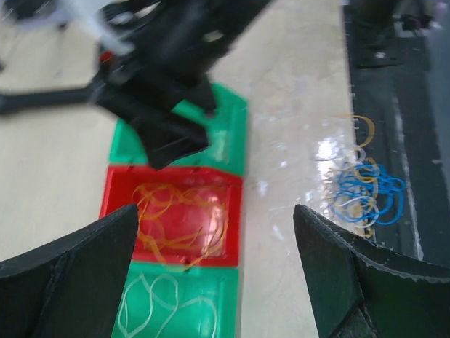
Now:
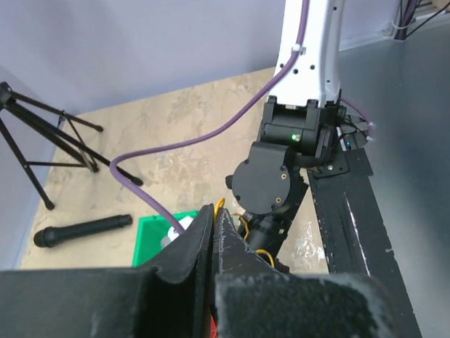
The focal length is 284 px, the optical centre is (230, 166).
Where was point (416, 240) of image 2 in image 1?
out of view
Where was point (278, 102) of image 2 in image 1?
moved
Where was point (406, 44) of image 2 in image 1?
out of view
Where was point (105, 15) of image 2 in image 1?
out of view
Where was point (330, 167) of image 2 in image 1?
[379, 55]
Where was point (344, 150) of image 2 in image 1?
[400, 36]
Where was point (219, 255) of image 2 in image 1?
on the gripper
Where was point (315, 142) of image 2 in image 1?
moved
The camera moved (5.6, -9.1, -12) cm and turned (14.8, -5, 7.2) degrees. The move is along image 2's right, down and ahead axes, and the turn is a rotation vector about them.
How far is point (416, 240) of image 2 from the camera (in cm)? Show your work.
Match in image 1: out of view, so can't triangulate
Depth: about 47.8 cm
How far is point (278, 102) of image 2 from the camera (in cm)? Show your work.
Match in image 1: it moved, so can't triangulate
Depth: about 32.5 cm
